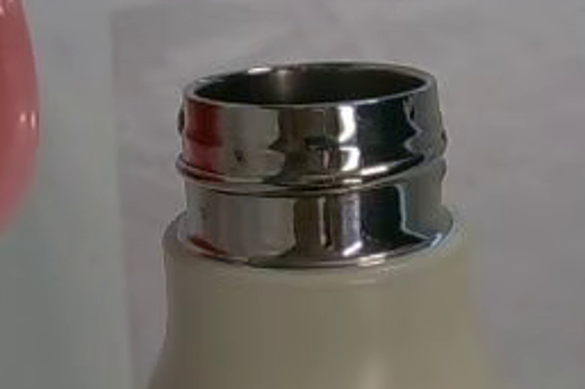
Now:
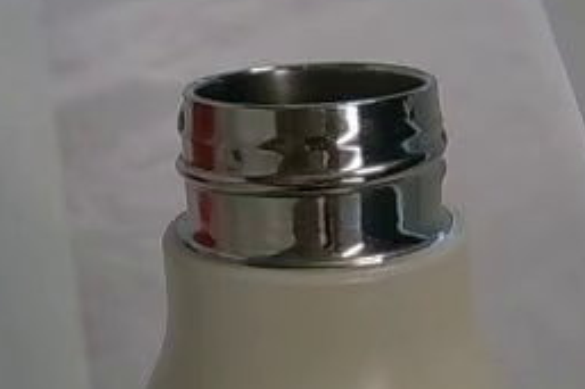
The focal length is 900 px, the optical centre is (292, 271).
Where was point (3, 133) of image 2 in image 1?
[59, 33]
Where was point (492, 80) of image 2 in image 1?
[561, 28]
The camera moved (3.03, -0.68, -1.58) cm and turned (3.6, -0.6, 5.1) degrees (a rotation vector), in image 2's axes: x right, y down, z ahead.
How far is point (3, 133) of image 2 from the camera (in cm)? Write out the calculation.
Same point in image 1: (59, 33)
Lens distortion: small
Without the rotation = (59, 33) rotated by (-3.6, 0.6, -5.1) degrees = (55, 114)
Shift in x = 55 − 3 = 52 px
Pixels from centre = 55 − 292 = -237 px
Depth = (focal length × move right − pixels from centre × move ahead) ÷ shift = (900 × 3.03 − (-237) × (-1.58)) ÷ 52 = (2727 − 374.46) ÷ 52 = 2352.54 ÷ 52 = 45.2 cm
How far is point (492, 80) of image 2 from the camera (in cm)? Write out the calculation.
Same point in image 1: (561, 28)
Lens distortion: small
Without the rotation = (561, 28) rotated by (-3.6, 0.6, -5.1) degrees = (547, 64)
Shift in x = 547 − 492 = 55 px
Pixels from centre = 547 − 292 = 255 px
Depth = (focal length × move right − pixels from centre × move ahead) ÷ shift = (900 × 3.03 − 255 × (-1.58)) ÷ 55 = (2727 − (-402.9)) ÷ 55 = 3129.9 ÷ 55 = 56.9 cm
